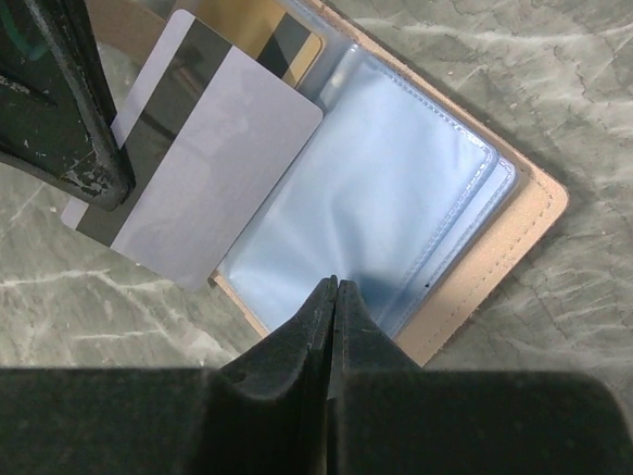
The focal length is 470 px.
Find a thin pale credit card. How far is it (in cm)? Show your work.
Location: (214, 125)
Opposite edges: (118, 114), (266, 196)
Size in pixels = √((266 - 118)² + (196 - 114)²) = 169 px
Real size ≈ 5.3 cm
Depth = focal length · real size / size in pixels = 470 · 5.3 / 169 = 14.7 cm
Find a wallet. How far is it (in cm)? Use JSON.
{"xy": [409, 207], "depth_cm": 14.2}
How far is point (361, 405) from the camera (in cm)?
3.2
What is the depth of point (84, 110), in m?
0.141
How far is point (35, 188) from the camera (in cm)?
23.2
